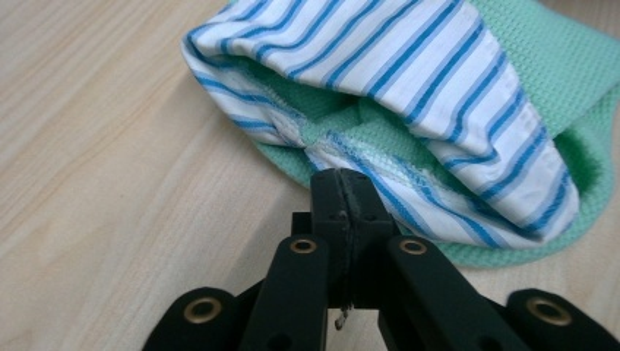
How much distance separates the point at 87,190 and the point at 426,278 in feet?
0.429

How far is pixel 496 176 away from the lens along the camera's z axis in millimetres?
103

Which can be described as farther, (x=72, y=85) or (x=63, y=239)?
(x=72, y=85)

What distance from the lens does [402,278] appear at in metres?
0.062

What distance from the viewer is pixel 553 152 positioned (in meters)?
0.106

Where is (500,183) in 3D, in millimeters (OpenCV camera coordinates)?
(62, 3, 102)

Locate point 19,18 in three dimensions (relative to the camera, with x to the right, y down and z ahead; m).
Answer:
(-0.145, -0.079, 0.158)

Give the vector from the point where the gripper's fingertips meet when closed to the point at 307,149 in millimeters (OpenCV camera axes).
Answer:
(-10, -17, 0)

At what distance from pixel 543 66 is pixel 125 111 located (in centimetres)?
17.2

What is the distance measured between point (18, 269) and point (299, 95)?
4.82 inches

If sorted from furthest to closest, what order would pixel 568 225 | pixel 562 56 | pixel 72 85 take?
pixel 72 85
pixel 562 56
pixel 568 225

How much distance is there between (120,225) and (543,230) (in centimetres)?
14.9

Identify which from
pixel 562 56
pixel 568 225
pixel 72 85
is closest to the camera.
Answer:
pixel 568 225

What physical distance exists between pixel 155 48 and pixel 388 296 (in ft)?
0.497

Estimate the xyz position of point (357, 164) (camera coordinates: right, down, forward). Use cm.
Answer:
(1.5, -0.4, 10.4)

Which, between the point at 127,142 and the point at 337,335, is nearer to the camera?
the point at 337,335

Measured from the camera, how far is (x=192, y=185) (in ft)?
0.421

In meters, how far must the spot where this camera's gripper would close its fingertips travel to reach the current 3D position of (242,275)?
0.045

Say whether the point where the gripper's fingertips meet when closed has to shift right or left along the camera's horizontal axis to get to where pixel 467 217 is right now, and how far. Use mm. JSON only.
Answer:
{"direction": "right", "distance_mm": 45}

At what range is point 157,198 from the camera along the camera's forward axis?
0.126 m

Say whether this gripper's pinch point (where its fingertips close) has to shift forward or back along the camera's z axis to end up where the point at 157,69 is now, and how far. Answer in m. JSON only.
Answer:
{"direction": "forward", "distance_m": 0.035}

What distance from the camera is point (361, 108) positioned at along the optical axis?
121 millimetres

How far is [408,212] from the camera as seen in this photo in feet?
0.356

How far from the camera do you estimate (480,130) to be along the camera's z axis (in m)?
0.107

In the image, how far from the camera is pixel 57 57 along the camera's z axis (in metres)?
0.150

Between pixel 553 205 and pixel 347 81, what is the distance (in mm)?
78
